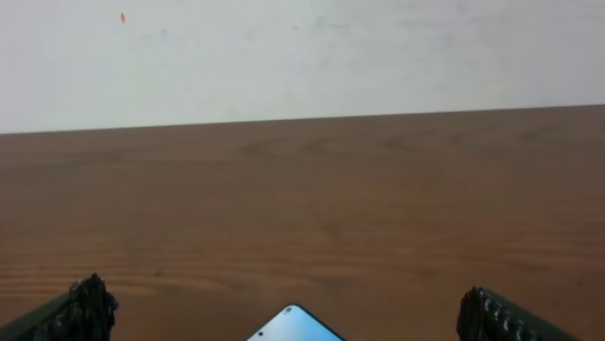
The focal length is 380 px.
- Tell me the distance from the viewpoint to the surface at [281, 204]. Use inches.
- Depth: 16.5 in.
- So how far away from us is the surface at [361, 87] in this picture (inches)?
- I'd estimate 23.8 in.
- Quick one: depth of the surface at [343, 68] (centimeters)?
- The camera is 58.5 cm from the surface at [343, 68].
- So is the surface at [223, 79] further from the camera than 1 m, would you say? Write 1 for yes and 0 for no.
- 0
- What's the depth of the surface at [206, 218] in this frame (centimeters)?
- I'd say 39.8 cm.
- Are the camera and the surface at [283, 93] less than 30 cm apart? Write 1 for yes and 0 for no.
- 0
